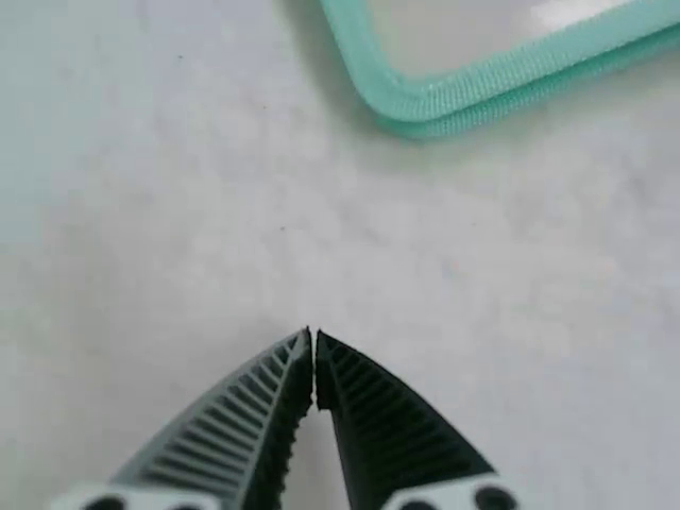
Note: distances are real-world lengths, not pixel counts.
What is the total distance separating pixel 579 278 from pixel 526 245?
0.018m

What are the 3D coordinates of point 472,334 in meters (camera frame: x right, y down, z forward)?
(0.040, 0.024, 0.147)

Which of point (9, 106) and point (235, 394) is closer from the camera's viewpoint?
point (235, 394)

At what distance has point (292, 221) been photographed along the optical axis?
16.3cm

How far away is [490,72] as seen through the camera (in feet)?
0.504

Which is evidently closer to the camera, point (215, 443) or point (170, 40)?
point (215, 443)

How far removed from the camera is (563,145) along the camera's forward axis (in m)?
0.151

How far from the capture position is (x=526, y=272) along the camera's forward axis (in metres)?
0.147

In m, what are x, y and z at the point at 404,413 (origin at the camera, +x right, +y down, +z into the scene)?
(0.013, 0.033, 0.100)

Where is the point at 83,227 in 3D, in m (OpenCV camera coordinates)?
(-0.095, -0.010, 0.177)

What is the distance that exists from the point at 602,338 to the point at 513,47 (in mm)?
96

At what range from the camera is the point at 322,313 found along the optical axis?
0.510 feet

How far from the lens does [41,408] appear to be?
0.166 m

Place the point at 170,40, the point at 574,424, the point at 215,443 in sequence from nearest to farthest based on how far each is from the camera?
the point at 215,443 < the point at 574,424 < the point at 170,40

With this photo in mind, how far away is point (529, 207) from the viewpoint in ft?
0.493

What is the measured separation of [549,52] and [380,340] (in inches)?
4.12

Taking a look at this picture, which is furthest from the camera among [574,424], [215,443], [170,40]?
[170,40]

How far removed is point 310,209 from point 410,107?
4.7 centimetres

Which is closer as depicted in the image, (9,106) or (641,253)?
(641,253)

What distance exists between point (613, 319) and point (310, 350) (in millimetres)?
89

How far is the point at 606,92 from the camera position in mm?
151

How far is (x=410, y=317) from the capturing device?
5.93 inches
